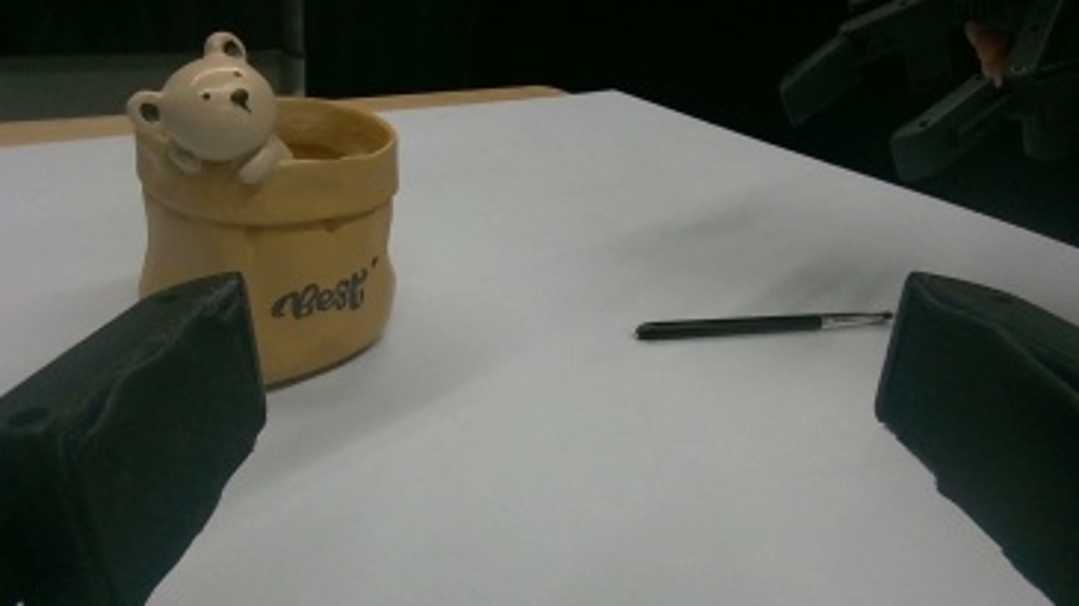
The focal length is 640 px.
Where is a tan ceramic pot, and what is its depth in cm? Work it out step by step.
Pixel: (294, 229)
Edges: (148, 244), (387, 238)
Apparent size = sqrt((387 - 148)**2 + (244 - 238)**2) = 239 px
Physical size ~ 7.3 cm
Distance = focal length * physical size / apparent size = 640 * 7.3 / 239 = 19.5 cm
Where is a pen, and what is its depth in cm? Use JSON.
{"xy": [790, 323], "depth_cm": 30.9}
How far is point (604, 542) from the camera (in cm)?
18.2
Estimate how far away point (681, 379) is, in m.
0.260
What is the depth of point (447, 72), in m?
2.540
